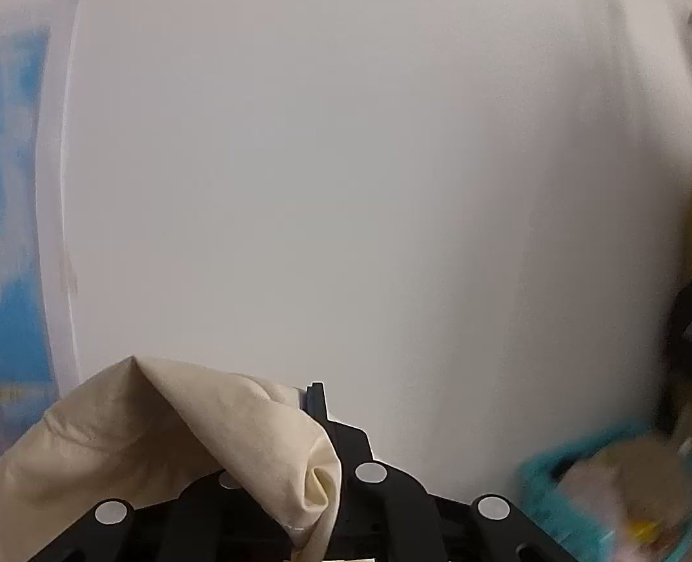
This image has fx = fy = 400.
Say the depth of point column 565, row 442. Measure in inches. Its depth is about 22.4 inches.
Depth-wise, which is further back, point column 453, row 442 or point column 9, row 436? Point column 453, row 442, I'd say.
In this picture, how far from the camera is point column 457, row 24? Measure in inches. The depth is 15.9 inches.
